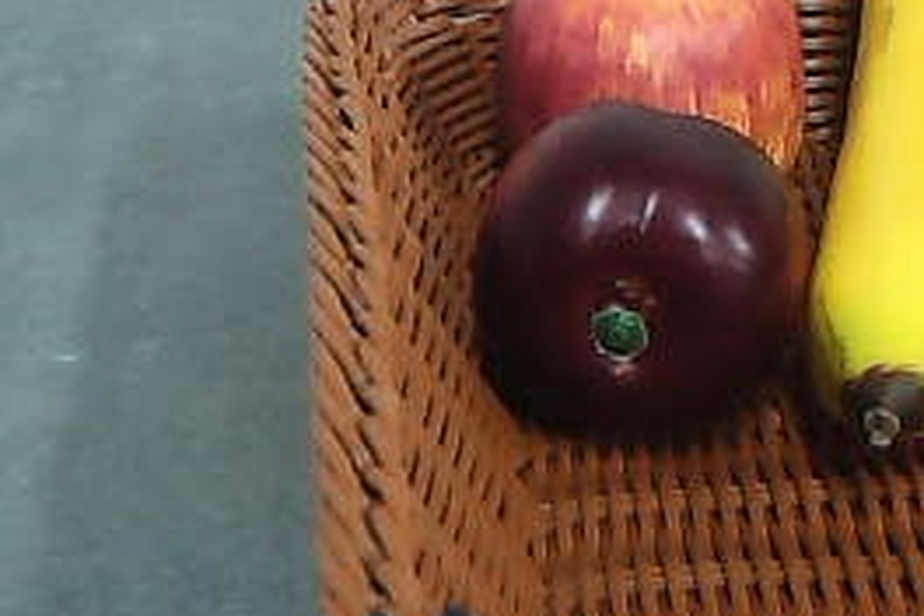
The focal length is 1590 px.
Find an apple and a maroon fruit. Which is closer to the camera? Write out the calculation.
Apple: pixel (659, 15), depth ≈ 33.2 cm
Maroon fruit: pixel (645, 250), depth ≈ 29.0 cm
Depths: 29.0 < 33.2
Closer to the camera: maroon fruit
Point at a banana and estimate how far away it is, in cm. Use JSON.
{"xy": [918, 274], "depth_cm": 29.1}
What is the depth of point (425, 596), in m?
0.217
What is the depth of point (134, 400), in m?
0.351
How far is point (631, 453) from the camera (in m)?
0.314
